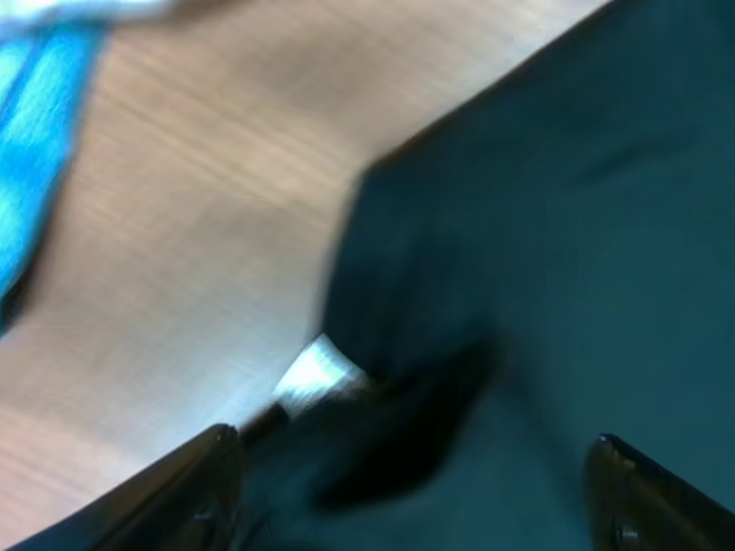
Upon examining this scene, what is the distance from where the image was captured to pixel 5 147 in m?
0.20

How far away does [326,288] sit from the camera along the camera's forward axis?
20.4cm

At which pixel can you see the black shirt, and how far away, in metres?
(660,199), 0.189 metres

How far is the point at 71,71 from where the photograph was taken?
19.9 centimetres

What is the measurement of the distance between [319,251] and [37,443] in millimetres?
153

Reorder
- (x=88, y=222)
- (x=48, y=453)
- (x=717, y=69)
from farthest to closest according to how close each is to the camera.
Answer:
(x=48, y=453) → (x=88, y=222) → (x=717, y=69)

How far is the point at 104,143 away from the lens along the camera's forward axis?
0.20 metres

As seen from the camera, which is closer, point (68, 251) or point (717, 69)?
point (717, 69)

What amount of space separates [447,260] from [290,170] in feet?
0.23

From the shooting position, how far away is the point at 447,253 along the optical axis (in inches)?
7.82

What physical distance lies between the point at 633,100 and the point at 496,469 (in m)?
0.16

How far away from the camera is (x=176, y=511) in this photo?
0.07 metres

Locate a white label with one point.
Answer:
(320, 372)

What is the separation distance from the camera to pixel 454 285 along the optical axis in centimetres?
20.1

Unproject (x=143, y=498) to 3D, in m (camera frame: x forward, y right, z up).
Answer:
(0.066, -0.028, -0.028)

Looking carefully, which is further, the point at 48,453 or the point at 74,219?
the point at 48,453

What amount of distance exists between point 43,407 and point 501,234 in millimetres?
209

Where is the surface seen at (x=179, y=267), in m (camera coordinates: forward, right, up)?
(0.208, -0.075, 0.003)

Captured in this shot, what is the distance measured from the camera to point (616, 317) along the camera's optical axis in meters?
0.20
